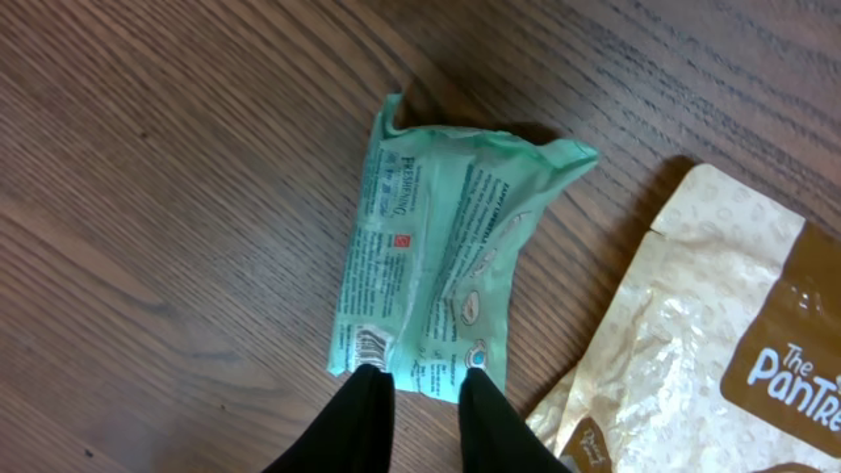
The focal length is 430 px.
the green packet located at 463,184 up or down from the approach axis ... up
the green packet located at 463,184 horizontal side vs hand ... right
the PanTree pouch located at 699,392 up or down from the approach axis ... down
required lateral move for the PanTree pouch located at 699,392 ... right
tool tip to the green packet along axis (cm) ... 6
